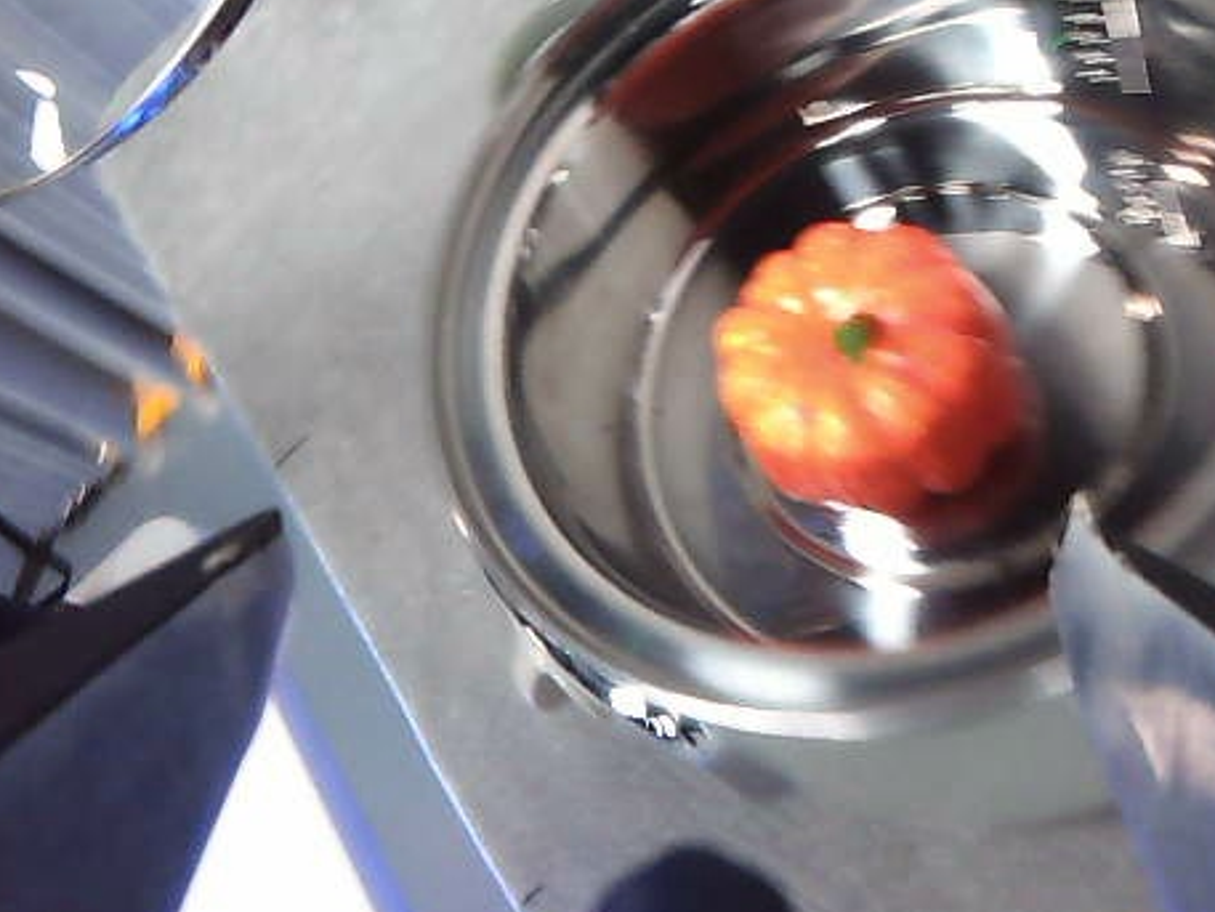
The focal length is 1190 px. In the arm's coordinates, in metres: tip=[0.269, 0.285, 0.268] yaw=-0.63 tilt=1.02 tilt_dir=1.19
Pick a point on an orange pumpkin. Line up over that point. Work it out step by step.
Orange pumpkin: pixel (873, 368)
Where the gripper would land: (1016, 896)
Offset right in the picture ~ -0.002 m
Offset up in the picture ~ 0.103 m
Picture right, in the arm's axes = (cos(yaw), sin(yaw)) = (cos(-0.63), sin(-0.63)) = (0.808, -0.589)
Picture up, in the arm's axes = (-sin(yaw), cos(yaw)) = (0.589, 0.808)
Move = offset right * picture right + offset up * picture up = -0.002 * (0.808, -0.589) + 0.103 * (0.589, 0.808) = (0.059, 0.084) m
Goal = tip + move = (0.269, 0.285) + (0.059, 0.084) = (0.328, 0.369) m
Distance to move = sqrt(0.059**2 + 0.084**2) = 0.103 m
Lined up before moving (within 0.02 m)? 0.103 >= 0.02, so no
